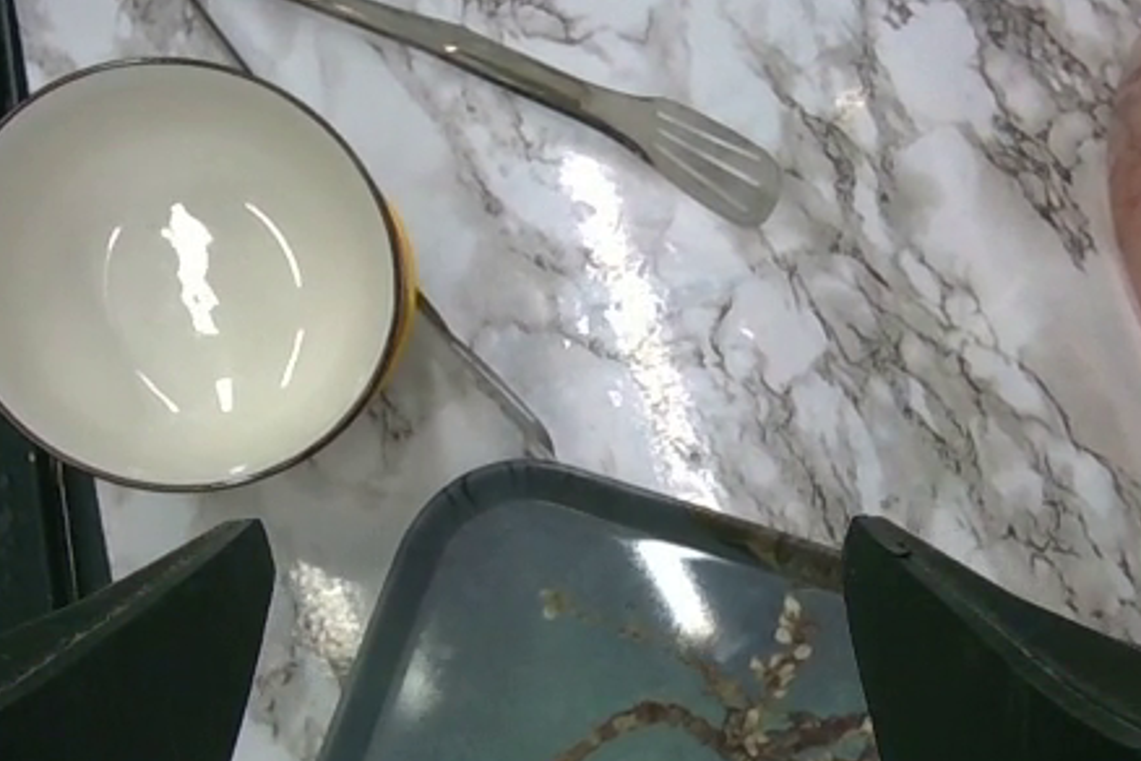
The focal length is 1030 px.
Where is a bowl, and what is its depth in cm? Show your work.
Location: (183, 287)
Opposite edges: (48, 89), (295, 460)
Apparent size = sqrt((295 - 48)^2 + (460 - 89)^2) = 446 px
Physical size ≈ 11.2 cm
Distance from the camera = focal length * physical size / apparent size = 1030 * 11.2 / 446 = 25.9 cm
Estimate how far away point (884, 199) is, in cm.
39.4
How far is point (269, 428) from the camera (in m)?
0.279
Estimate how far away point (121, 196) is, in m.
0.269
